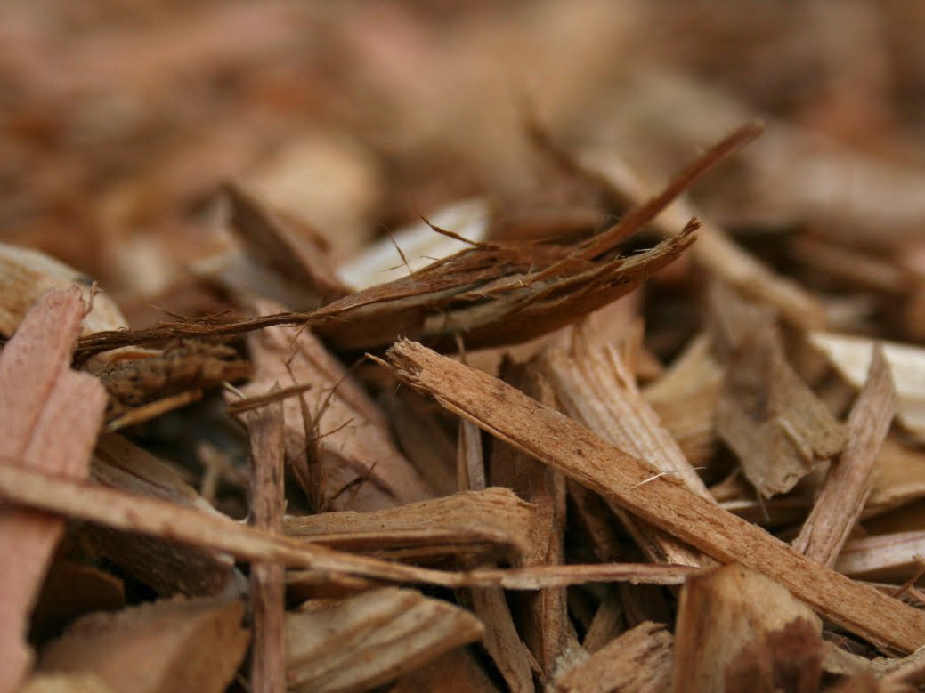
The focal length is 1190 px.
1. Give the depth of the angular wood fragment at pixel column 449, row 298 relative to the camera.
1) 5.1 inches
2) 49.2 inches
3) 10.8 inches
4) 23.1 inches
1)
